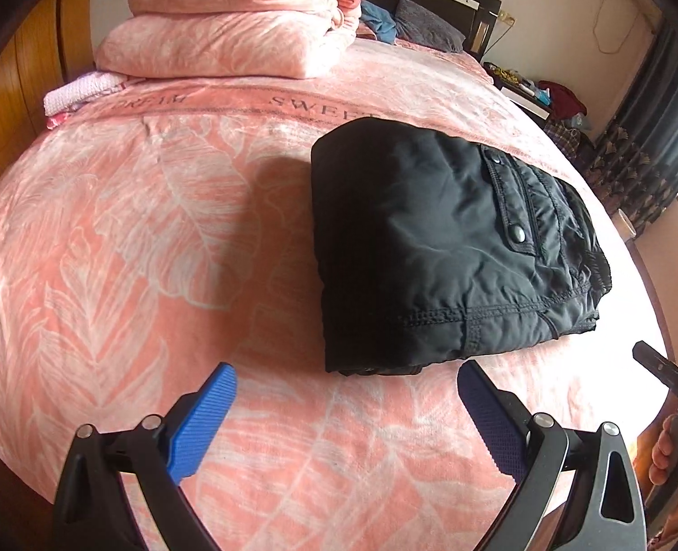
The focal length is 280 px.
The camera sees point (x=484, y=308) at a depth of 15.1 centimeters.
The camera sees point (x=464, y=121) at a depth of 50.5 centimeters.
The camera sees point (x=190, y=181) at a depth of 26.9 centimeters.
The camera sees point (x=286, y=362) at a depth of 19.3 centimeters.
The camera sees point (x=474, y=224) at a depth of 19.9 centimeters.
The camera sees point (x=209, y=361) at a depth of 18.2 centimeters.
